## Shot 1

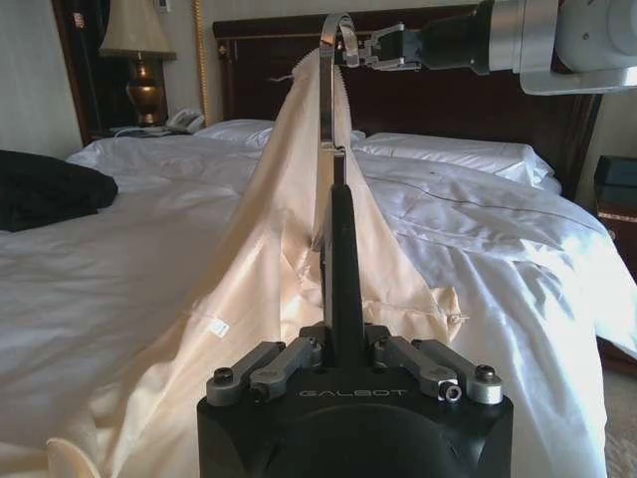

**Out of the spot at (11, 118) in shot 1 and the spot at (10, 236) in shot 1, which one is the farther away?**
the spot at (11, 118) in shot 1

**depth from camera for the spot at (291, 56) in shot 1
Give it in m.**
2.05 meters

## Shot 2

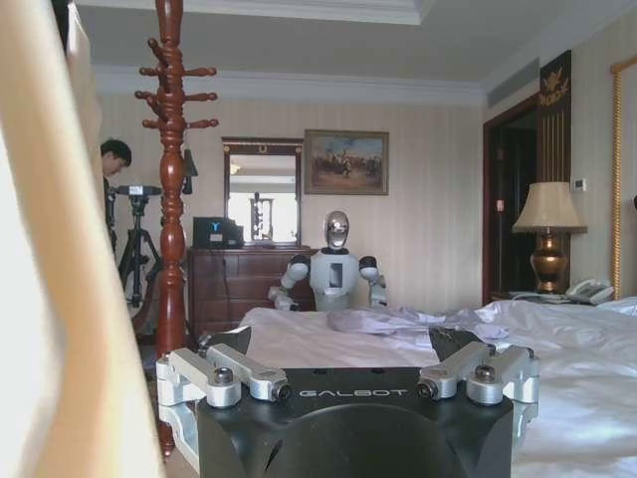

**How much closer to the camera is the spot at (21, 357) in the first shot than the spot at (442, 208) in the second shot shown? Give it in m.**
3.38 meters

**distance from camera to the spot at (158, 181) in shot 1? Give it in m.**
1.22 meters

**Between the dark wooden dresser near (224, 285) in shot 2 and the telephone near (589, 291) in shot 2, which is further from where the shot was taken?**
the dark wooden dresser

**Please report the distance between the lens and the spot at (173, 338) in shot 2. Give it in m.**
1.30 meters

